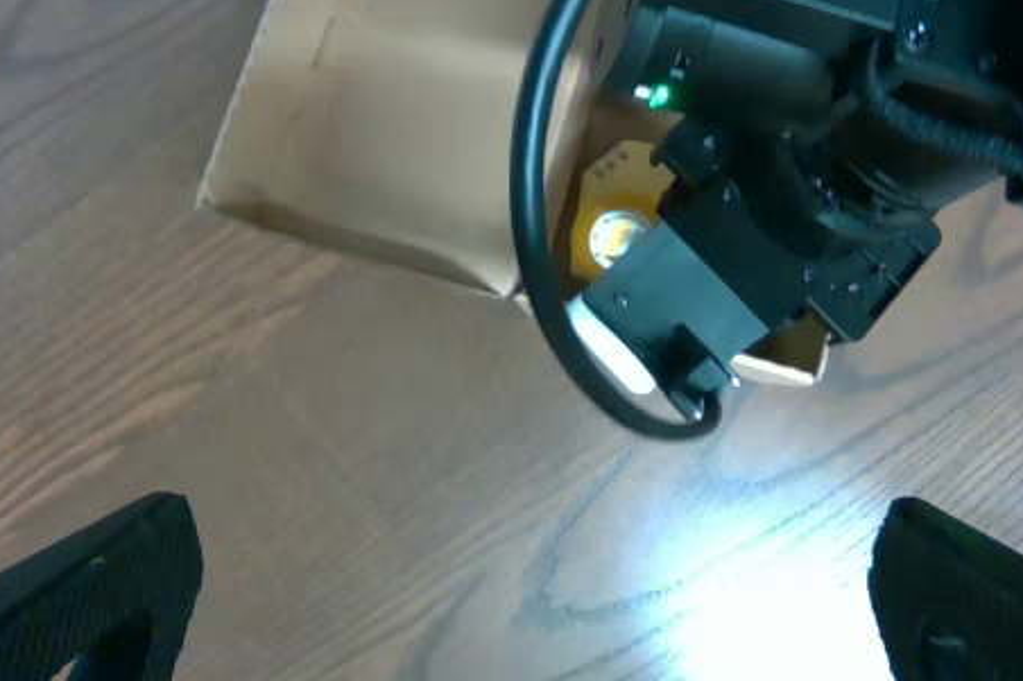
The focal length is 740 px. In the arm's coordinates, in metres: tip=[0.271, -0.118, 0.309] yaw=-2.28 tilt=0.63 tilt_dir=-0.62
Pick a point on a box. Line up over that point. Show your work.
Box: at (358, 159)
Where the gripper would land: (563, 433)
Offset right in the picture ≈ -0.123 m
Offset up in the picture ≈ 0.160 m
Picture right, in the arm's axes = (cos(yaw), sin(yaw)) = (cos(-2.28), sin(-2.28)) = (-0.651, -0.759)
Picture up, in the arm's axes = (-sin(yaw), cos(yaw)) = (0.759, -0.651)
Move = offset right * picture right + offset up * picture up = -0.123 * (-0.651, -0.759) + 0.160 * (0.759, -0.651) = (0.202, -0.011) m
Target = tip + move = (0.271, -0.118) + (0.202, -0.011) = (0.473, -0.129) m
Distance to move = sqrt(0.202^2 + (-0.011)^2) = 0.202 m
Lined up before moving (within 0.02 m)? 0.202 >= 0.02, so no
